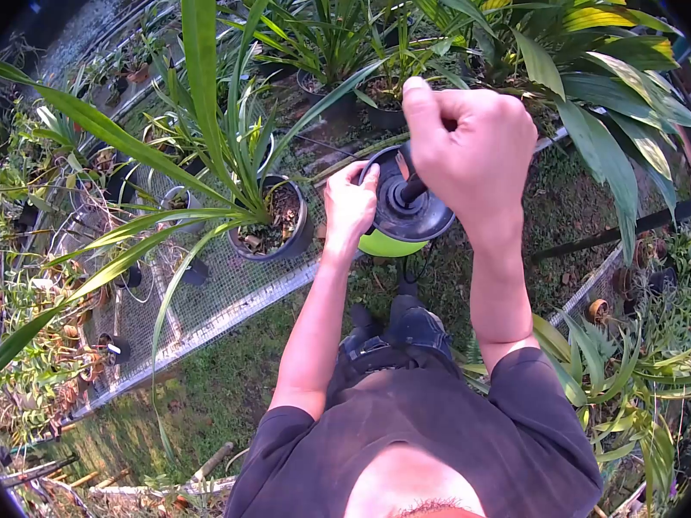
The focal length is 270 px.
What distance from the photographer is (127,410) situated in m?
1.232

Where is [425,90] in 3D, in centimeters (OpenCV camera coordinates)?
(4.8, -10.3, 13.3)

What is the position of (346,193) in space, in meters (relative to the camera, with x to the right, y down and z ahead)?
(0.002, -0.086, 0.342)

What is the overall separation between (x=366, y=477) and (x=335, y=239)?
27.5 centimetres

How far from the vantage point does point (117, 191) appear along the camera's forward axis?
1.669 feet

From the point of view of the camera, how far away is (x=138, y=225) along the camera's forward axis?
0.728 feet

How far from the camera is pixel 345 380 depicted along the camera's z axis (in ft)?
1.611

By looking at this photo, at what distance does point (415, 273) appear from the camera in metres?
1.361

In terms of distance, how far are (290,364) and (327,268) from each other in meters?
0.157

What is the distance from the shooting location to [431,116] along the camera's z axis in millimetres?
131

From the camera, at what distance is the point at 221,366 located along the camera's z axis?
4.614ft

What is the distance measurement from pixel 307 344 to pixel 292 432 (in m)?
0.128

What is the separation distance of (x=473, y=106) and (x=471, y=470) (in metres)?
0.275

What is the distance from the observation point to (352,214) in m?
0.335

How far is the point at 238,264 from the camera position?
784mm

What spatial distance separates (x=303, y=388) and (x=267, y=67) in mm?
1076

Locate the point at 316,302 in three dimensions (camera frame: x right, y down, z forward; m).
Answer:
(-0.039, 0.059, 0.352)
